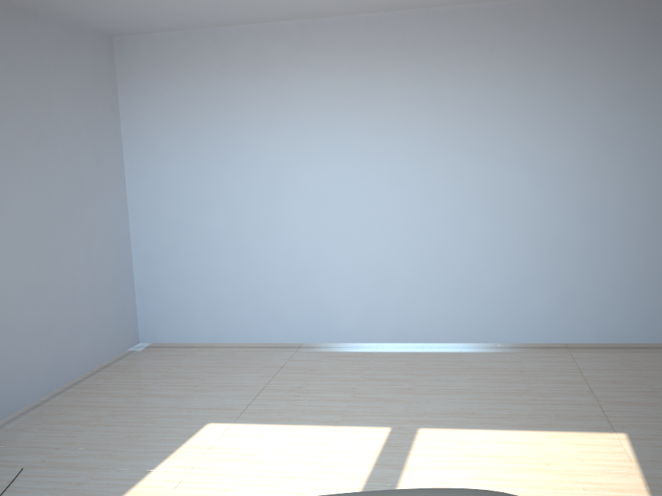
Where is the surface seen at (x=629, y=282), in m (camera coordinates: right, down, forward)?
(2.51, 0.29, 5.71)

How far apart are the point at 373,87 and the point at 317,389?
2.63 meters

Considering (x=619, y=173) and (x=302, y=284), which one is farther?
(x=302, y=284)

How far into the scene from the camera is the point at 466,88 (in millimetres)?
5765

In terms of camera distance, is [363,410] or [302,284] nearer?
[363,410]

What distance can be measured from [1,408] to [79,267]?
54.3 inches

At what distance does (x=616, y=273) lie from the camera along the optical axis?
5.72m

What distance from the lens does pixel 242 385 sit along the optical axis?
528 cm

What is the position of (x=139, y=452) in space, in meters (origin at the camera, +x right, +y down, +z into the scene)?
(-1.15, 1.23, 4.07)

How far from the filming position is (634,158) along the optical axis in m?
5.58

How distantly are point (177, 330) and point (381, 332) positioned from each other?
6.47ft

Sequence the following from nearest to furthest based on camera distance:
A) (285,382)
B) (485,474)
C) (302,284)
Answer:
1. (485,474)
2. (285,382)
3. (302,284)

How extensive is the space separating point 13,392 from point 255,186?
2.64m

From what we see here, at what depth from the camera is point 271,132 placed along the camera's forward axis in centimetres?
613

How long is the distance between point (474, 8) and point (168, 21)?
258 cm

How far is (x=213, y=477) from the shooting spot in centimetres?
368

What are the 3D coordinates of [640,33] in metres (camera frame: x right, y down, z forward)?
(2.48, -1.72, 5.46)

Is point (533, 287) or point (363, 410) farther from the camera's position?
point (533, 287)

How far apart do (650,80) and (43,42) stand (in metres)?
4.79

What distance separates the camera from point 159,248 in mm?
6469

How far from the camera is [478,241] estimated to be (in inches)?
232

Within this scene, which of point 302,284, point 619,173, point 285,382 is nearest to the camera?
point 285,382

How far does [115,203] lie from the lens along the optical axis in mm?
6248
